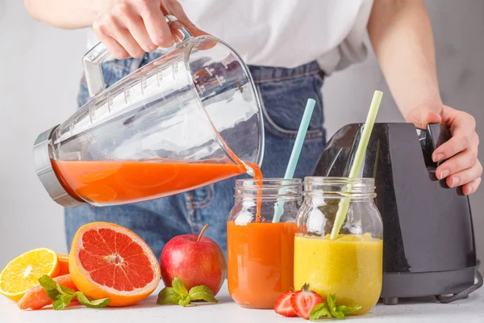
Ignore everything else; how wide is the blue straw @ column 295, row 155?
The physical width of the blue straw @ column 295, row 155 comes out to 0.9 centimetres.

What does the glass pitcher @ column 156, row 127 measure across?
The true width of the glass pitcher @ column 156, row 127 is 17.0 centimetres.

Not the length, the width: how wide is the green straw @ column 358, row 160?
The physical width of the green straw @ column 358, row 160 comes out to 0.8 centimetres.

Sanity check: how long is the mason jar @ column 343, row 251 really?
The estimate for the length of the mason jar @ column 343, row 251 is 13.3 centimetres.

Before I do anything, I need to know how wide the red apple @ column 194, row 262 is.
Edge to edge, the red apple @ column 194, row 262 spans 7.1 centimetres.

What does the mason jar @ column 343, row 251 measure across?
The span of the mason jar @ column 343, row 251 from edge to edge is 8.4 centimetres.

